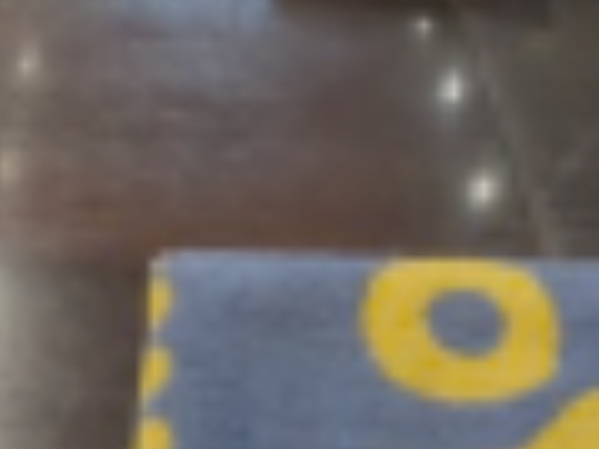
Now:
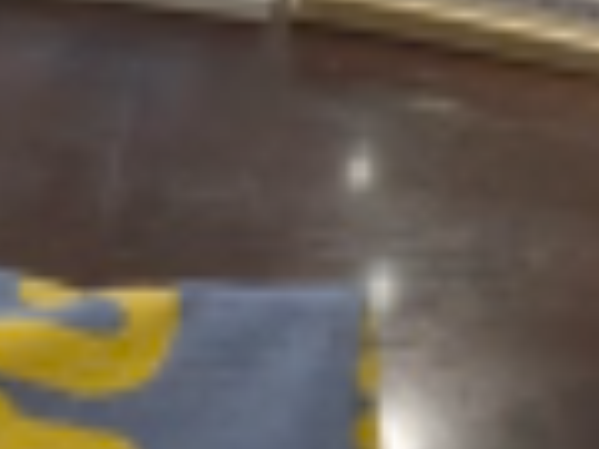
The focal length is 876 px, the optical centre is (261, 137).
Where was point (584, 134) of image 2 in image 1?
out of view
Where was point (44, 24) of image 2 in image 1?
out of view
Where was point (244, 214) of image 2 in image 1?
out of view
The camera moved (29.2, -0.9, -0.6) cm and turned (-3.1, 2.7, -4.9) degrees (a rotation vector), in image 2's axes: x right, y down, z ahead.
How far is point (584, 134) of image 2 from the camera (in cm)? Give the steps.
Same point in image 1: out of view, so can't triangulate
Depth ≈ 43.8 cm
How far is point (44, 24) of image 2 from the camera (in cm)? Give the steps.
Same point in image 1: out of view, so can't triangulate
Depth ≈ 42.1 cm
